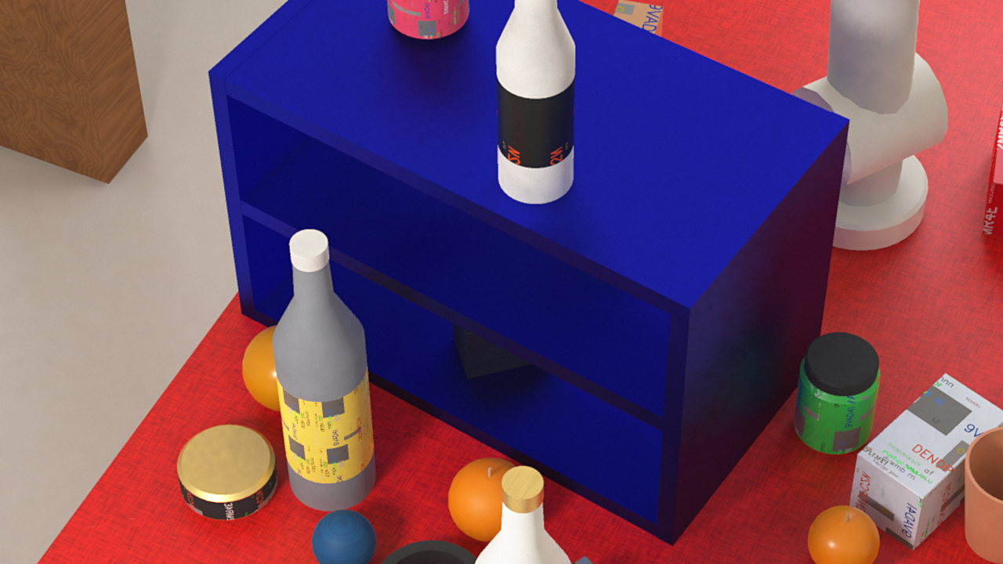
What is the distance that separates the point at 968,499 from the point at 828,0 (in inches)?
27.91

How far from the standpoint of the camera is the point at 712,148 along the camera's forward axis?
75.97 inches

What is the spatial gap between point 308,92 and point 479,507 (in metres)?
0.38

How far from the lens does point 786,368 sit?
2.10 metres

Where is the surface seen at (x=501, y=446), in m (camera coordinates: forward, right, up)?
(2.104, 0.000, -0.145)

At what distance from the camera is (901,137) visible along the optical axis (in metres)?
2.19

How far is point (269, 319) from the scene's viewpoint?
2.20 m

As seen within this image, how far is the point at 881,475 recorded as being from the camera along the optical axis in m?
2.01

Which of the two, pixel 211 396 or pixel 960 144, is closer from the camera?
pixel 211 396

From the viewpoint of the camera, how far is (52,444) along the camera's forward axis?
2959mm

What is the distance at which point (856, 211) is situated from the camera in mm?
2257

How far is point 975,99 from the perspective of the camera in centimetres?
240.9

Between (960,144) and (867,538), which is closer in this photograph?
(867,538)

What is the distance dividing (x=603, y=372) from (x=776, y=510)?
22.4cm

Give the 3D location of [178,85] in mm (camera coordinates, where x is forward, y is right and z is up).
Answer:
(3393, -460, 280)

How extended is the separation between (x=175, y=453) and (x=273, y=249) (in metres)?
0.21
